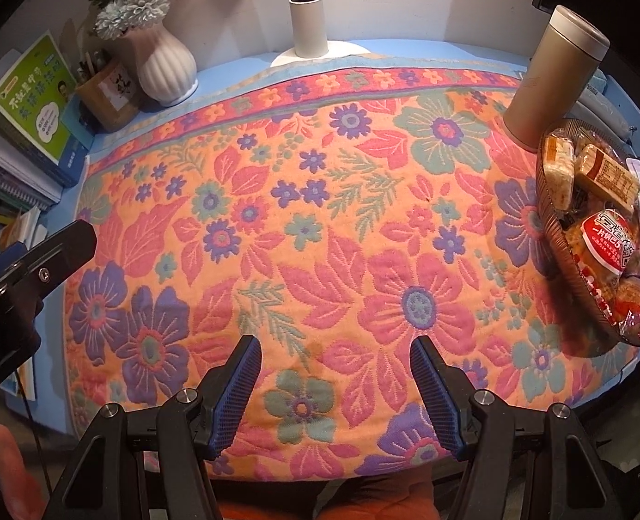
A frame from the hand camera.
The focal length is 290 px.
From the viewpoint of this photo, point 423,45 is 37.3cm away.
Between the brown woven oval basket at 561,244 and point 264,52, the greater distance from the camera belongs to point 264,52.
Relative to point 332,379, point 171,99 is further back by 14.4cm.
